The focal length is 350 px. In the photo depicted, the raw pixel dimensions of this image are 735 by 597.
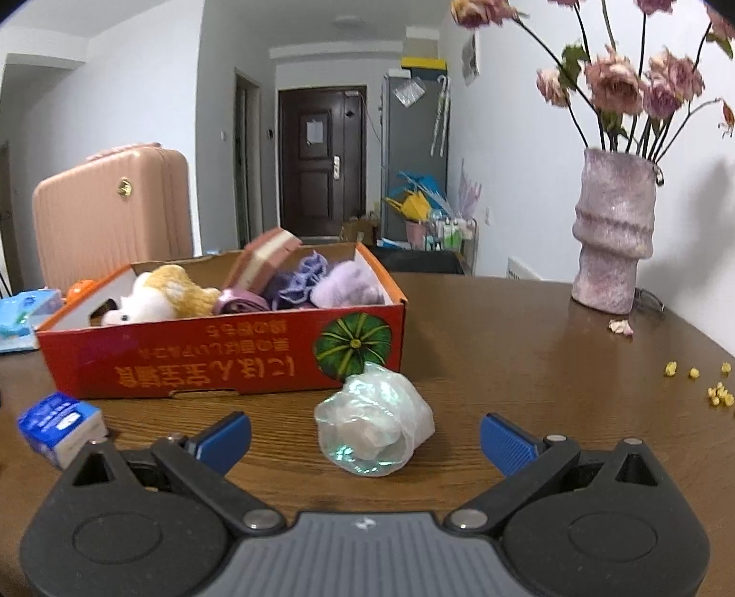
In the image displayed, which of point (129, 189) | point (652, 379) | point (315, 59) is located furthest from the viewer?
point (315, 59)

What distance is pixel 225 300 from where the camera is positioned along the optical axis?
266 millimetres

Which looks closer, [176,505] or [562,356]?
[176,505]

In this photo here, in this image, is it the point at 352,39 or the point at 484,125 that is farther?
the point at 352,39

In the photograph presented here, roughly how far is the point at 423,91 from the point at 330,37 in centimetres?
193.3

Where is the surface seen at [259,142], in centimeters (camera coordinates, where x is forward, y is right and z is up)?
(370.0, -124.2, 183.2)

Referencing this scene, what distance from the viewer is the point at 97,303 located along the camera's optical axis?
1.032ft

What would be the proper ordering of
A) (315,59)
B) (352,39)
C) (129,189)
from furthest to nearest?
(315,59) → (352,39) → (129,189)

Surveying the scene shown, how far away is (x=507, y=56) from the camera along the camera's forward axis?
49.34 inches

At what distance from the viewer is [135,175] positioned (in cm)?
41.0

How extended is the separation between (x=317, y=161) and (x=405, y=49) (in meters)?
1.934

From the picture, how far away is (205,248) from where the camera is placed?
9.007 feet

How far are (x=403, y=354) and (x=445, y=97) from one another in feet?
9.586

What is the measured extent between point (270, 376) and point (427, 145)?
2.911m

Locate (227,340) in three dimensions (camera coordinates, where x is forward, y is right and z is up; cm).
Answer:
(24.0, -10.2, -2.9)

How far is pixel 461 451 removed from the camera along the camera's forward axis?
209mm

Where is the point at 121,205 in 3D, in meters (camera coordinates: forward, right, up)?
(0.423, -0.366, 0.150)

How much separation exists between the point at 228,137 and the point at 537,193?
9.496 feet

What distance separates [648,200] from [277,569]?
0.557 m

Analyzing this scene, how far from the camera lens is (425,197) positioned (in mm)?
2547

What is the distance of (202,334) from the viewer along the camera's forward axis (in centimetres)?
23.5

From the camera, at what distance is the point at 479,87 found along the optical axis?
175.5 cm

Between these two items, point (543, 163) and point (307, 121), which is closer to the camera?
point (543, 163)
